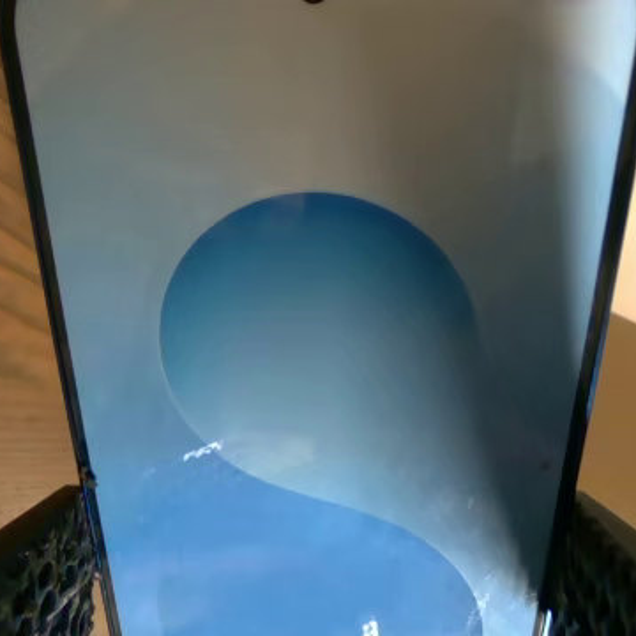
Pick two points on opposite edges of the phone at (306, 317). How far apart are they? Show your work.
Real span ≈ 7.8 cm
Opposite edges: (52, 317), (606, 317)
Span in the image = 606 − 52 = 554 px
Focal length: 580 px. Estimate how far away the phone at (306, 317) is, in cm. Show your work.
Distance = focal length × real span ÷ span in the image = 580 × 7.8 ÷ 554 = 8.2 cm
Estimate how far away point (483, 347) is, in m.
0.081
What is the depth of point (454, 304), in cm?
8.0
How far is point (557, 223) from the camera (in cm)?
7.5
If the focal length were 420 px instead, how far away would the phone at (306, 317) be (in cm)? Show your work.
Distance = focal length × real span ÷ span in the image = 420 × 7.8 ÷ 554 = 5.9 cm
